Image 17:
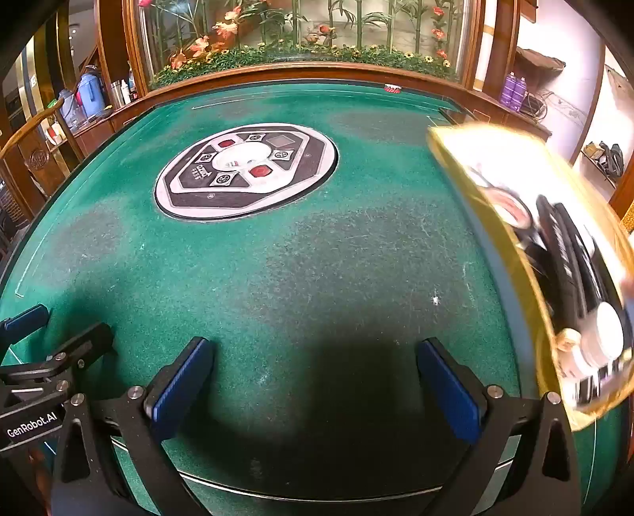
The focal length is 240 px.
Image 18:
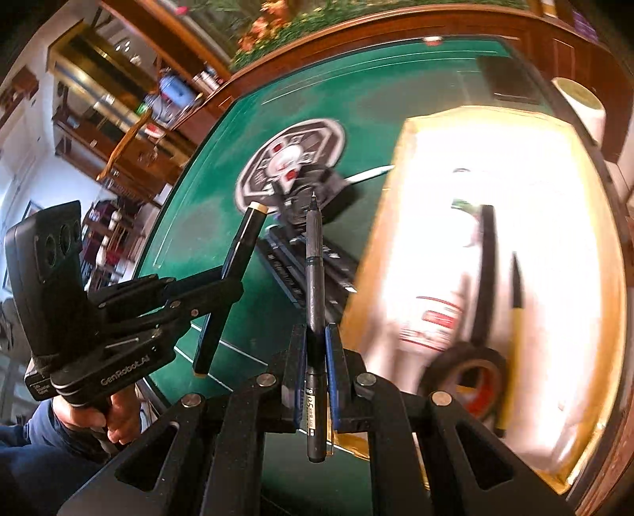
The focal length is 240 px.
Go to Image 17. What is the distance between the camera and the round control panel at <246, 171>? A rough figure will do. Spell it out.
Twenty-one centimetres

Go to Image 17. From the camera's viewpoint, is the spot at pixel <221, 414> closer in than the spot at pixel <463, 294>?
Yes

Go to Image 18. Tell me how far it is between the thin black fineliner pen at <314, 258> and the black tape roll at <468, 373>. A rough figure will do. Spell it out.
Twelve centimetres

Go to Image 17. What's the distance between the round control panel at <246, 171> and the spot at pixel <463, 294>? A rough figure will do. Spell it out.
Twenty-one centimetres

